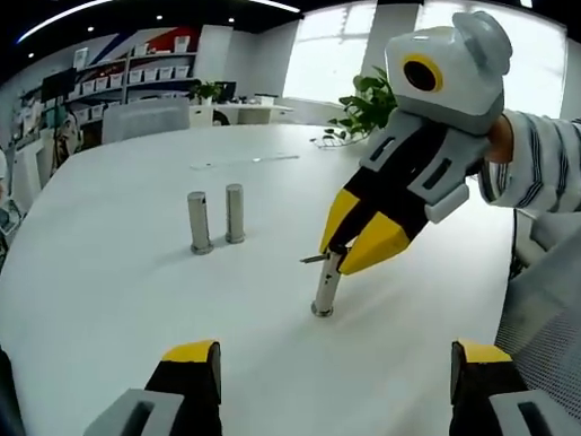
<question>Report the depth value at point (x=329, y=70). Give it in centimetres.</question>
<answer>318.7 centimetres</answer>
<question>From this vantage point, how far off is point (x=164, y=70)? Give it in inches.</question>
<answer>148.5 inches</answer>
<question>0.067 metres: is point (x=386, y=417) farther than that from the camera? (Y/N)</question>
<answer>Y</answer>
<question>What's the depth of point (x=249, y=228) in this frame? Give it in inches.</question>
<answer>12.0 inches</answer>
